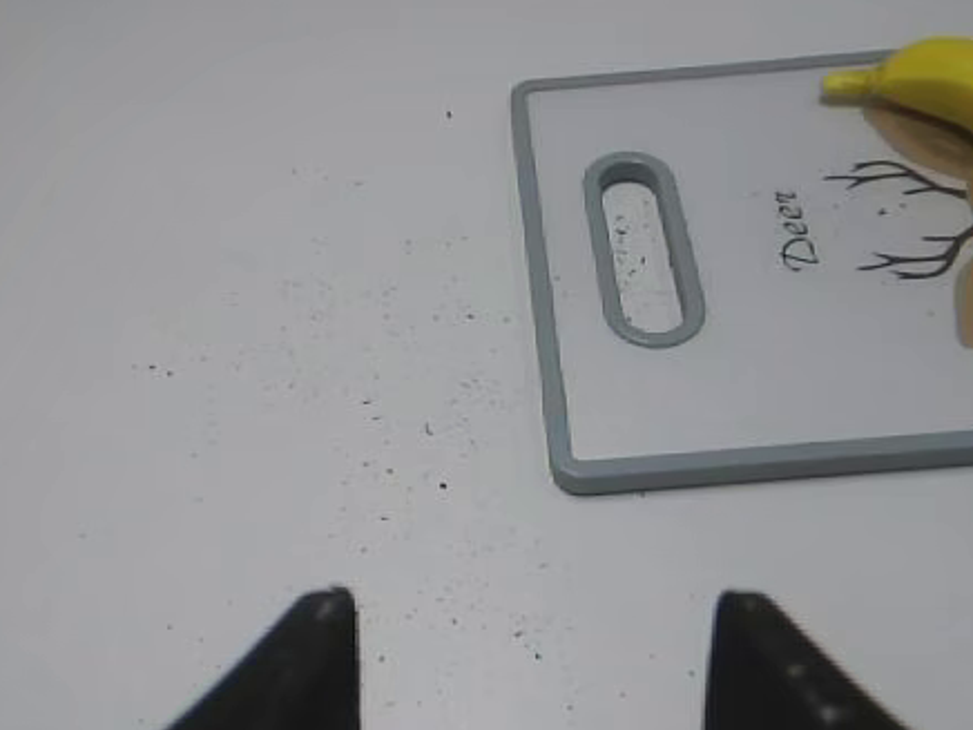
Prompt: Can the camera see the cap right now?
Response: No.

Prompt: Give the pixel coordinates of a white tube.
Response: Not in the image.

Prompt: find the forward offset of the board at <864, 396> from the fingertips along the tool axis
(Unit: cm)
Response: 26.7

